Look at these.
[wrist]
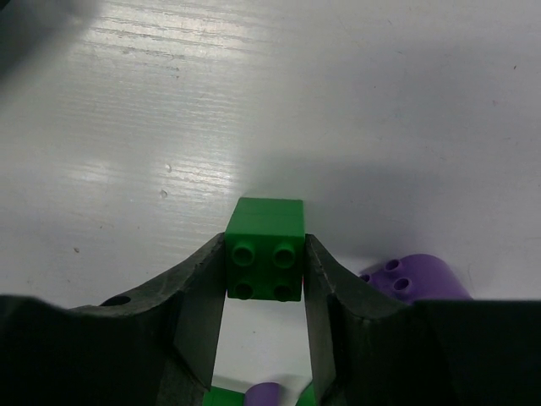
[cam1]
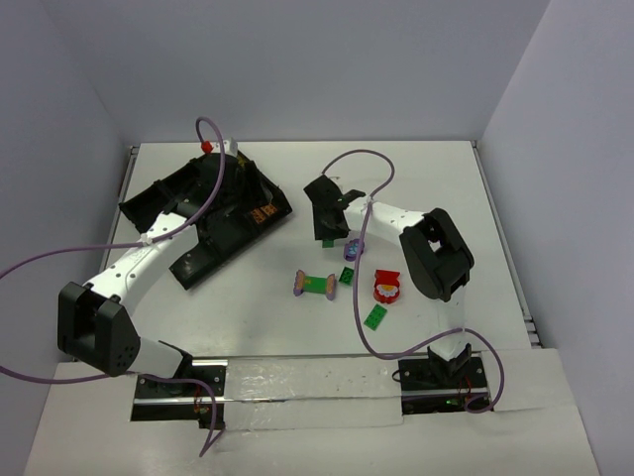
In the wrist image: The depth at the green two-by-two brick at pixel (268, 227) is 138 millimetres.
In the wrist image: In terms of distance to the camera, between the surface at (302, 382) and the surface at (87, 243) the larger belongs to the surface at (302, 382).
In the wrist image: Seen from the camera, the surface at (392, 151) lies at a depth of 152 millimetres.
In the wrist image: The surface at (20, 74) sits 148 millimetres from the camera.
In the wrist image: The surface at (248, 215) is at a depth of 147 millimetres.
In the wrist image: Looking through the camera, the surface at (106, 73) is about 146 millimetres away.
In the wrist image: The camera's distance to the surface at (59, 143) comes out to 159 millimetres.
